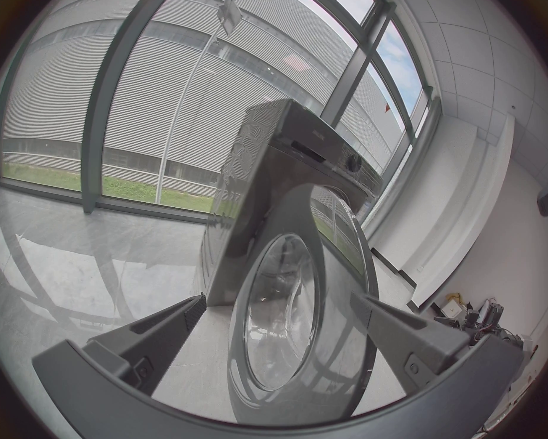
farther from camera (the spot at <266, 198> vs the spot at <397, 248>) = The spot at <397, 248>.
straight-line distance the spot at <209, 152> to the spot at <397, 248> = 294.2 cm.
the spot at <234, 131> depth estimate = 92.4 cm.
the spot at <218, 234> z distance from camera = 53.3 cm.
